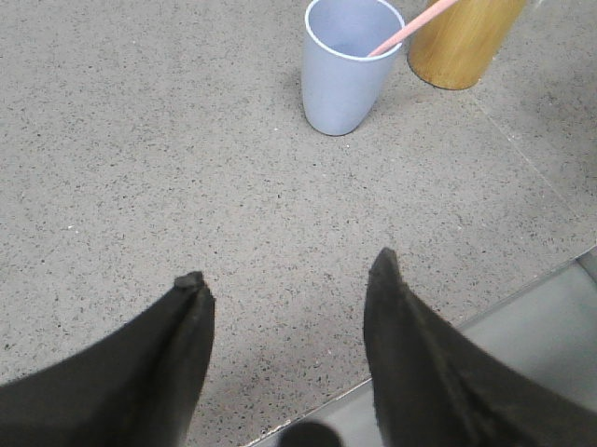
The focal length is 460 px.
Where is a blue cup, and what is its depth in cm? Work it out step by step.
Pixel: (342, 79)
Opposite edges: (303, 64), (390, 69)
Size in pixels = √((390 − 303)² + (69 − 64)²) = 87 px
True size ≈ 6.9 cm
Depth = focal length × true size ÷ size in pixels = 460 × 6.9 ÷ 87 = 36.5 cm
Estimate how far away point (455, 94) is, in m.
0.474
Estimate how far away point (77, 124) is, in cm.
40.9
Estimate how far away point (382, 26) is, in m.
0.374
